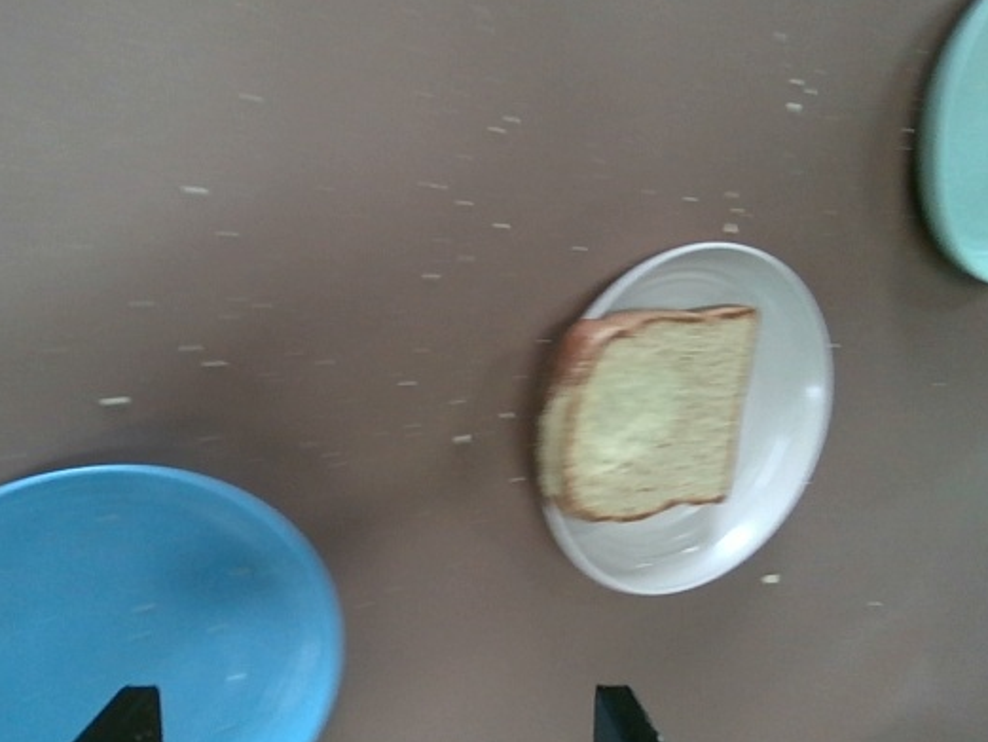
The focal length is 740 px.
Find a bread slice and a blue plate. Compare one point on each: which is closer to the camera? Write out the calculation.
Bread slice: at (641, 414), depth ≈ 37.3 cm
Blue plate: at (975, 116), depth ≈ 45.2 cm
Compare the depths: 37.3 < 45.2
Closer: bread slice
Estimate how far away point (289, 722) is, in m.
0.359
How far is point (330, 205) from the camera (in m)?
0.323
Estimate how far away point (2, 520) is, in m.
0.287
